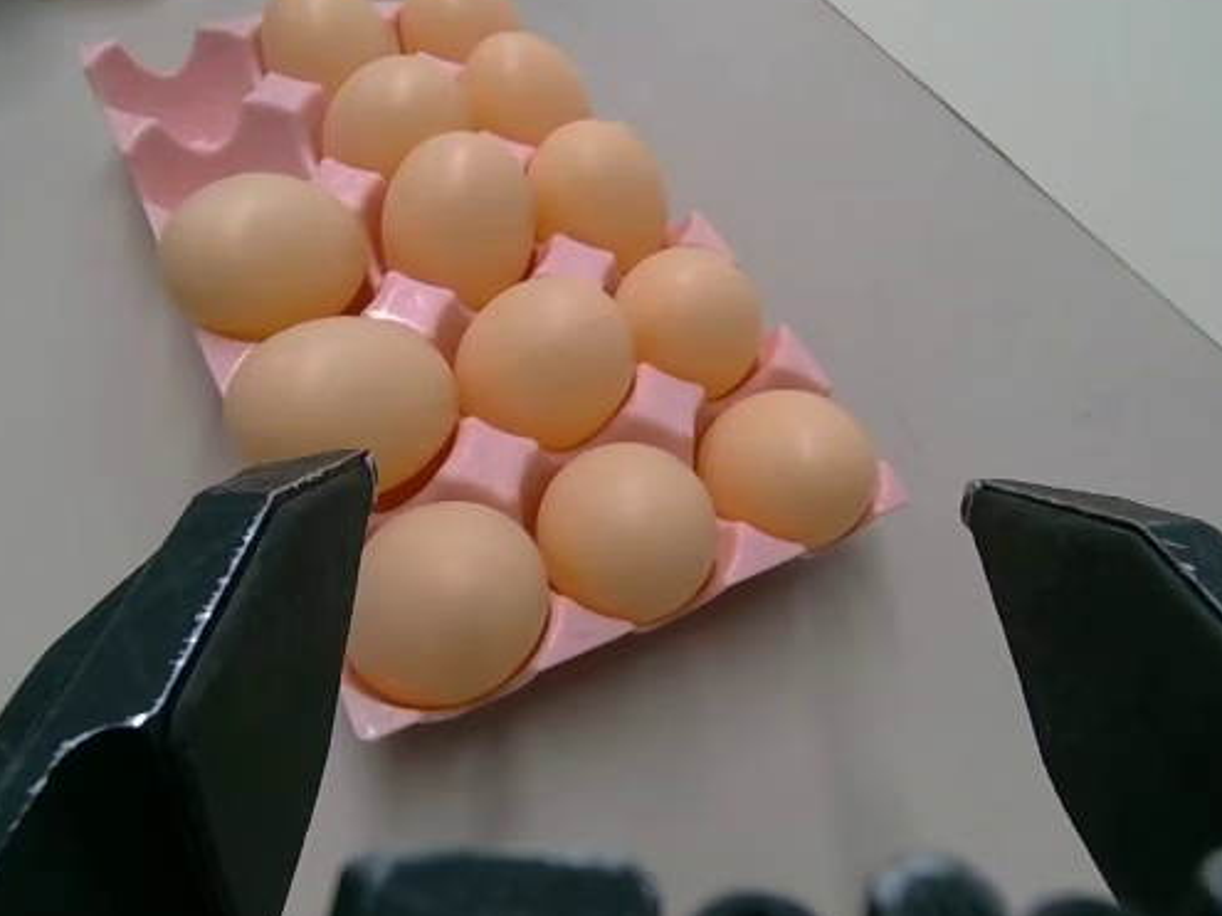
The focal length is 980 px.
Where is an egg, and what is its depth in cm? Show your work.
Location: (791, 467)
Endpoints: (706, 431), (871, 496)
Span in pixels = √((871 − 706)² + (496 − 431)²) = 177 px
Physical span ≈ 4.1 cm
Depth = focal length × physical span ÷ span in pixels = 980 × 4.1 ÷ 177 = 22.7 cm
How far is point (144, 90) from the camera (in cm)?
29.5
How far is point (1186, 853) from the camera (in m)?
0.07
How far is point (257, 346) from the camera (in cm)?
21.3
